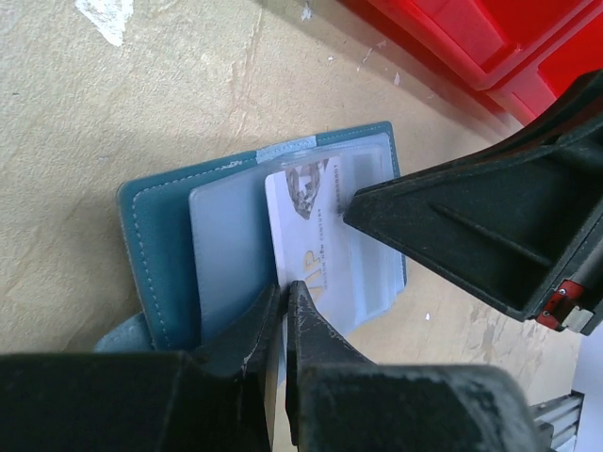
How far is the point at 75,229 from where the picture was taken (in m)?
0.115

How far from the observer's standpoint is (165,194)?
0.119m

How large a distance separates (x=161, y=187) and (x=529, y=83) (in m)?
0.231

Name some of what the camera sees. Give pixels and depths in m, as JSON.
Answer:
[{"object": "grey-white credit card", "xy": [321, 234], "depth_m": 0.159}]

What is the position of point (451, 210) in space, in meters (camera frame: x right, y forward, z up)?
(0.058, 0.146, 0.007)

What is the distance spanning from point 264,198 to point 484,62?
155 mm

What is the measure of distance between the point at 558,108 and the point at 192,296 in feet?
0.551

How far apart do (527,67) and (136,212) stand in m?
0.225

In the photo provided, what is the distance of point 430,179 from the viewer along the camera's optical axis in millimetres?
147

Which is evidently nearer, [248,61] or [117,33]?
[117,33]

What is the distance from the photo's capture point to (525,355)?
1.398 feet

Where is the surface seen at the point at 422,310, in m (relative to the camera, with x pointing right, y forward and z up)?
(0.083, 0.261, -0.058)

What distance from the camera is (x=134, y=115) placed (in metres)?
0.122

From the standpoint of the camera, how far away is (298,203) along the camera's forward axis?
14.6 cm

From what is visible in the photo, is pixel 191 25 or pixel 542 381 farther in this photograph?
pixel 542 381

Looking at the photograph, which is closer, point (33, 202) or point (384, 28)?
point (33, 202)

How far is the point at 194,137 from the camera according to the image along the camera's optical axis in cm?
13.7

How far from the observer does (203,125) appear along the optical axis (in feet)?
0.454
